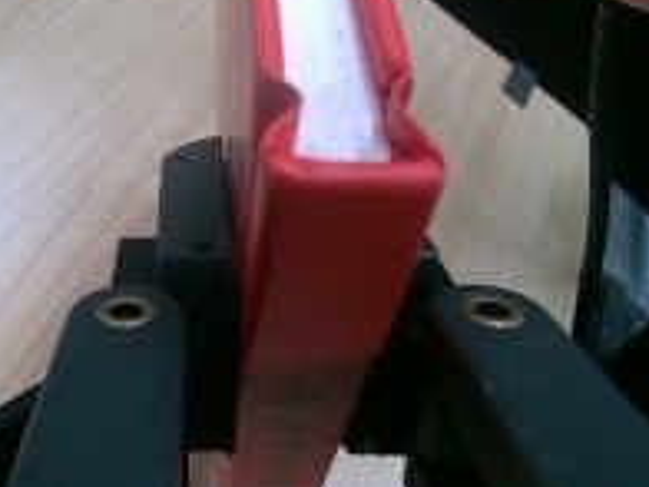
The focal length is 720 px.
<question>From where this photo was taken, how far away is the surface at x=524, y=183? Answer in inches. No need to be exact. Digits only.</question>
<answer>20</answer>
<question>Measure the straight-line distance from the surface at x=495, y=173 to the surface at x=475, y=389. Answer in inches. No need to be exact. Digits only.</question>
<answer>17</answer>
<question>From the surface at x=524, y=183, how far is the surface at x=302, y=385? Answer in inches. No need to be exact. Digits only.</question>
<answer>17</answer>
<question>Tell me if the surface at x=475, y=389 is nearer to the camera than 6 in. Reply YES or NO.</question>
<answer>YES</answer>
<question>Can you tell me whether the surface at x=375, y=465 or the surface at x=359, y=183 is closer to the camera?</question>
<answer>surface at x=359, y=183</answer>
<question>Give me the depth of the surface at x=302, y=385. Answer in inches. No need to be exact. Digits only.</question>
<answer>3</answer>
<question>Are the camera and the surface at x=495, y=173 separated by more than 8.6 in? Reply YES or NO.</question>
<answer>YES</answer>
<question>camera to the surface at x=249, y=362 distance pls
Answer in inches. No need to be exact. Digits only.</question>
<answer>3</answer>
